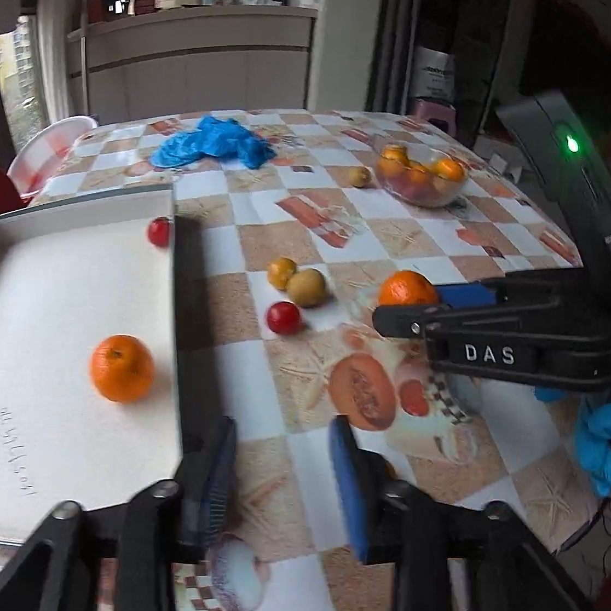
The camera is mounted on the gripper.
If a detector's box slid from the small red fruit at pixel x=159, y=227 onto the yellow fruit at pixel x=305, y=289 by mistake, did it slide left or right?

right

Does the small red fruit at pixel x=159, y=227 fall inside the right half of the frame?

no

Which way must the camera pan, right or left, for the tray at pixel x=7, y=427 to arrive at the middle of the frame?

left

